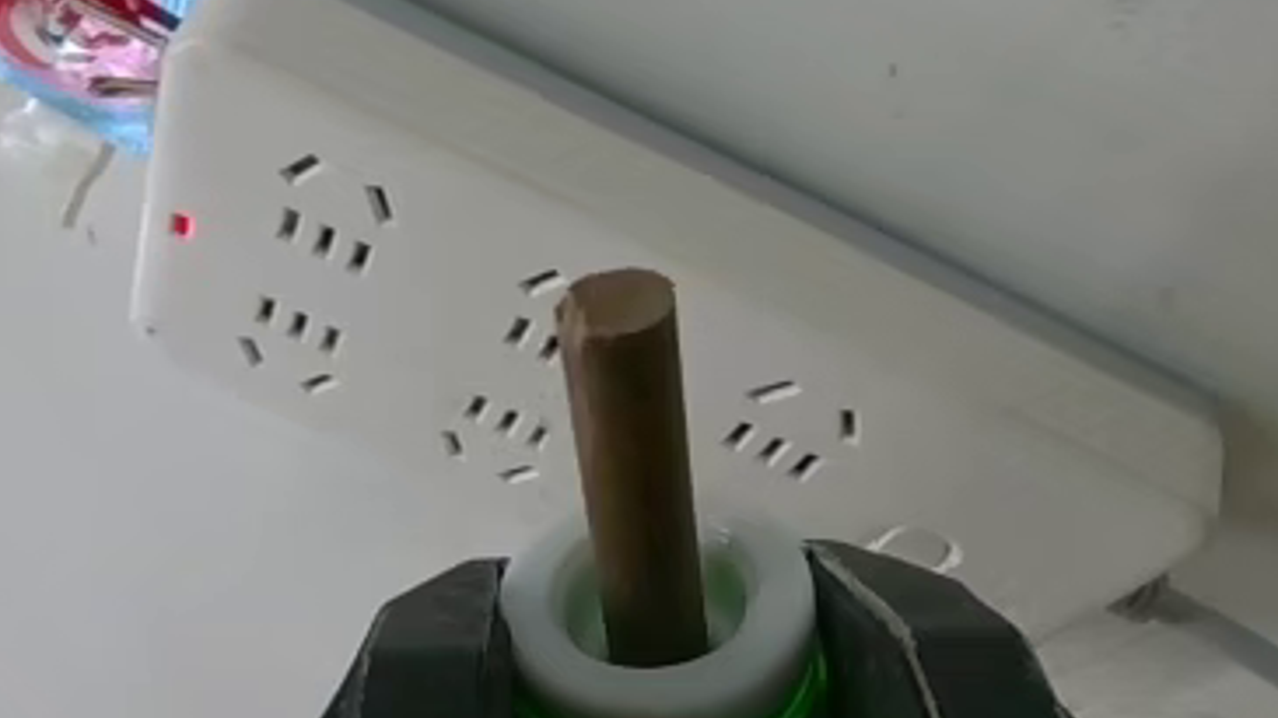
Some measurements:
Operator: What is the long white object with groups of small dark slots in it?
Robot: a power strip
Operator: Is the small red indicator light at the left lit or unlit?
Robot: lit
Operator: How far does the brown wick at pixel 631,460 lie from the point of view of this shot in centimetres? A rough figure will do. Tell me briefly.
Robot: Depth: 8 cm.
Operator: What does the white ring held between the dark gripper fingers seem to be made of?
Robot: plastic
